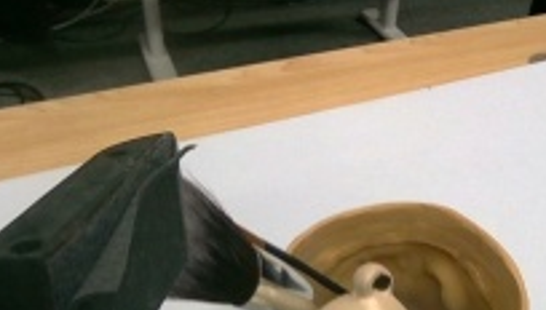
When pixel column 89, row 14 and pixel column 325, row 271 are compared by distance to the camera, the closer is pixel column 325, row 271.
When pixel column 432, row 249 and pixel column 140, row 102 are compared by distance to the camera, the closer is pixel column 432, row 249.
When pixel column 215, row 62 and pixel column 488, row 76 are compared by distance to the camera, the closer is pixel column 488, row 76.
